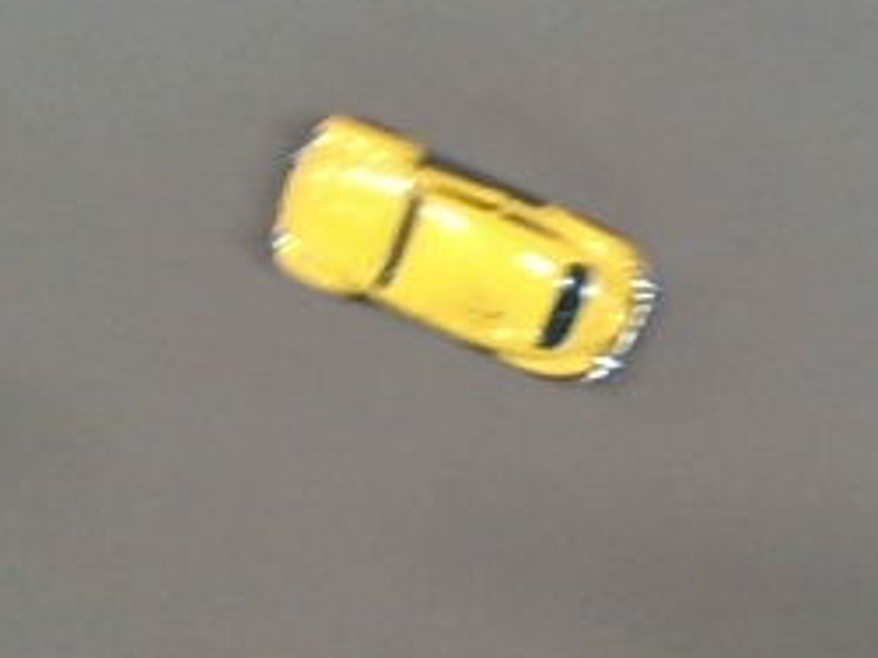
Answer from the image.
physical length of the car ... 0.109 metres
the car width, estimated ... 0.045 metres
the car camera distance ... 0.367 metres
